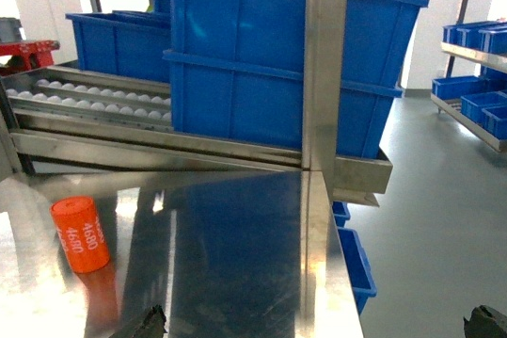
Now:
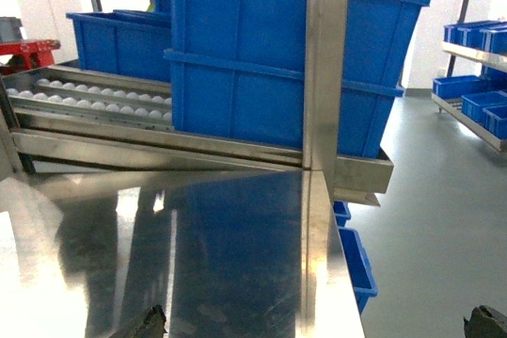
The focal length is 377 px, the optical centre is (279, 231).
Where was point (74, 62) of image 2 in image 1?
[74, 63]
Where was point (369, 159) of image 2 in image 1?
[368, 160]
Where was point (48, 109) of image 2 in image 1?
[47, 110]
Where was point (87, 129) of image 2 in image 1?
[87, 130]
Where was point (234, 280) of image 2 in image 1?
[233, 280]
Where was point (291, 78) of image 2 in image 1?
[290, 79]
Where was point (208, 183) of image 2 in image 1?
[207, 183]
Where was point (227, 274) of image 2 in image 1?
[226, 274]
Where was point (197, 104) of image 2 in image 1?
[196, 104]
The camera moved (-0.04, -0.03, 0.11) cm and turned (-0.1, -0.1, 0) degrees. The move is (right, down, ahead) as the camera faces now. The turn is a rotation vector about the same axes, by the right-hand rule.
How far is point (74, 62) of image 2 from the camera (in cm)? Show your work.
Same point in image 1: (74, 63)
Lens distortion: small
Corrected for the turn = (74, 63) rotated by (0.1, 0.1, 0) degrees = (75, 62)
Parallax in x = 75 − 74 = 1 px, too small to triangulate
Depth ≈ 122.0 cm
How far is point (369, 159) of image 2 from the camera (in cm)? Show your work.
Same point in image 1: (368, 160)
Lens distortion: small
Corrected for the turn = (368, 160) rotated by (0.1, 0.1, 0) degrees = (369, 159)
Parallax in x = 369 − 369 = 0 px, too small to triangulate
Depth ≈ 82.0 cm
